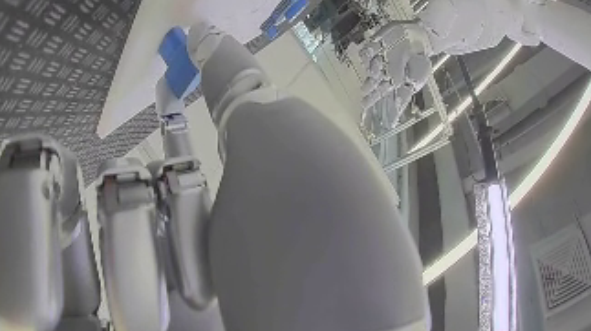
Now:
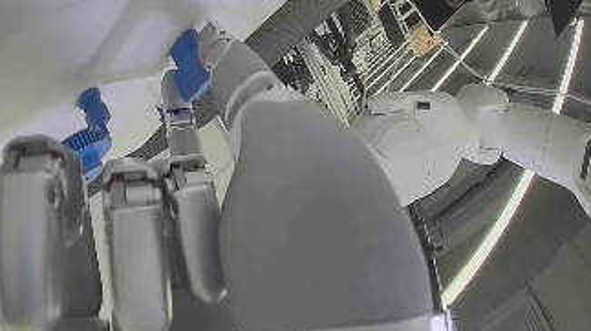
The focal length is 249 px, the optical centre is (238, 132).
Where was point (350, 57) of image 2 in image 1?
out of view
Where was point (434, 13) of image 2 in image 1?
out of view
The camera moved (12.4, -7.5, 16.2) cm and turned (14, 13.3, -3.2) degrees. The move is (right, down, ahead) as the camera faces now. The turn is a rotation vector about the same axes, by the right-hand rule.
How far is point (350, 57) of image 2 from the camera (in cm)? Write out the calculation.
In image 1: out of view, so can't triangulate
Depth ≈ 72.4 cm
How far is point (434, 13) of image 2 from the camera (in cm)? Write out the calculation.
In image 1: out of view, so can't triangulate
Depth ≈ 259.3 cm
